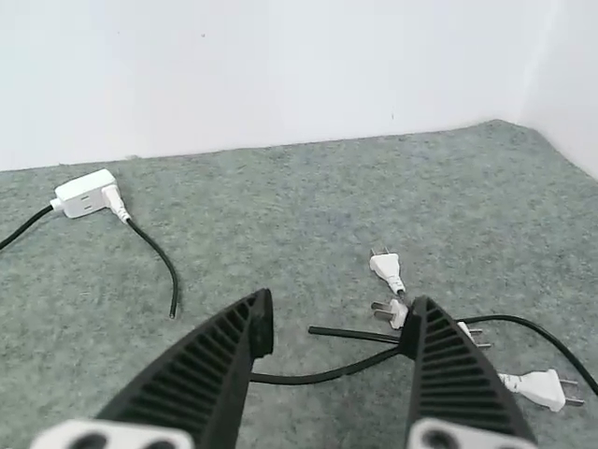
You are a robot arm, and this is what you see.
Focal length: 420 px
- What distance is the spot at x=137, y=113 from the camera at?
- Approx. 43.4 centimeters
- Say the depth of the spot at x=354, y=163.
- Approx. 46.5 centimeters
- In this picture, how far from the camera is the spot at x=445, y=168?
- Approx. 46.4 centimeters
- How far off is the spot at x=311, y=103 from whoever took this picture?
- Approx. 47.5 centimeters
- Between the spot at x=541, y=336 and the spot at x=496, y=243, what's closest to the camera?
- The spot at x=541, y=336
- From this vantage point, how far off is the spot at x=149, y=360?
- Approx. 27.6 centimeters
